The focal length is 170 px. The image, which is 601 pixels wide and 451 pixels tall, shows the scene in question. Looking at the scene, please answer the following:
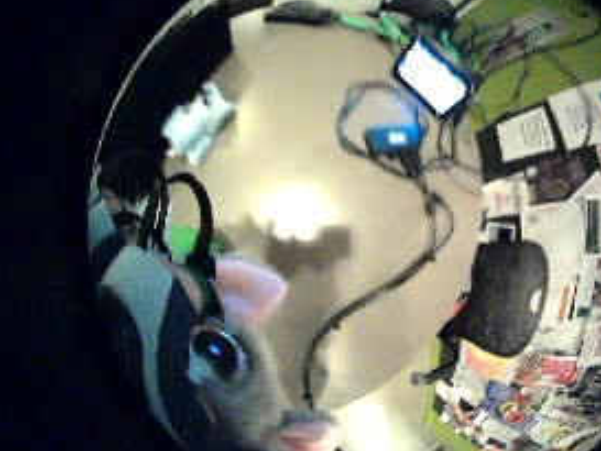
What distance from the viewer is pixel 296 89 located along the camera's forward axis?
0.214m

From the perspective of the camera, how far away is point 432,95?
173 millimetres

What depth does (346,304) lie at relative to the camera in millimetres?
210

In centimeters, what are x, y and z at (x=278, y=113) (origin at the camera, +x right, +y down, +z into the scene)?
(-4.2, -15.9, 21.5)

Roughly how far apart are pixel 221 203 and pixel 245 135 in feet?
0.320

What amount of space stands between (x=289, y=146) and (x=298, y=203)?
0.079m

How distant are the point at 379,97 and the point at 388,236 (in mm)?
236

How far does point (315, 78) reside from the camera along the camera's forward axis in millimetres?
213

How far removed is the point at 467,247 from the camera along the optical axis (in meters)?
0.202

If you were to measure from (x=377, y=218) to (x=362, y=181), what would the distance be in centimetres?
5.6

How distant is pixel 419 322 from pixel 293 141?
34.4 centimetres

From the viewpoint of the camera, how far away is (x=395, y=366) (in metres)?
0.204

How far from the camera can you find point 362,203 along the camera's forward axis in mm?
211

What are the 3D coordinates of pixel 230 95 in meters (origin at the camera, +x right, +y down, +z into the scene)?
(-0.129, -0.199, 0.218)

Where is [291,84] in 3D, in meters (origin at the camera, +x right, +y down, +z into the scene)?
(-0.031, -0.219, 0.215)

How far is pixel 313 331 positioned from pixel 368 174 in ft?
0.768

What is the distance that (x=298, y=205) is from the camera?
214 millimetres

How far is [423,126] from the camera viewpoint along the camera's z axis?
7.76 inches
